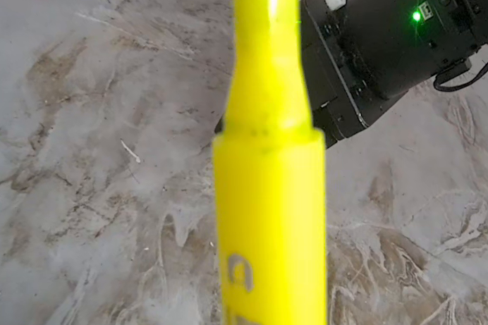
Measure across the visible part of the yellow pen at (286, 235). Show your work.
Real size ≈ 1.4 cm
Edge pixels: (217, 237), (324, 235)
Size in pixels = sqrt((324 - 217)^2 + (237 - 235)^2) = 107 px
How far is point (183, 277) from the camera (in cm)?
27.8
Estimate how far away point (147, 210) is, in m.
0.290
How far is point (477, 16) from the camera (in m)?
0.213
